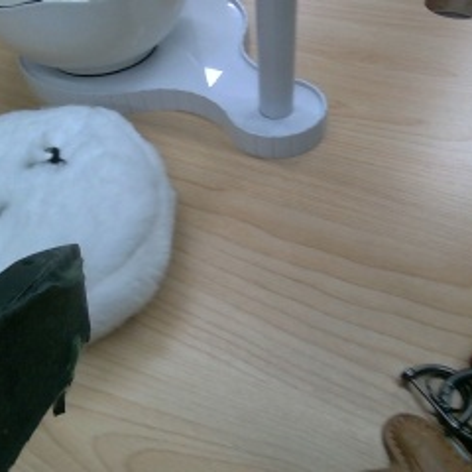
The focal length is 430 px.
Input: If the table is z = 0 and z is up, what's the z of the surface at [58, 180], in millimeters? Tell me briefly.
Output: It's 42 millimetres up.
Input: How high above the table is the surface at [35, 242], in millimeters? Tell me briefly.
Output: It's 39 millimetres up.
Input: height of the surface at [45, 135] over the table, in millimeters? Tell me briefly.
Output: It's 39 millimetres up.
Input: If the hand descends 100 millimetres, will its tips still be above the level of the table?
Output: no
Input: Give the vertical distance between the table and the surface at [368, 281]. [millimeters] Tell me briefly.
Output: Its height is 0 millimetres.
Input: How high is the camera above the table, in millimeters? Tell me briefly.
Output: It's 163 millimetres up.
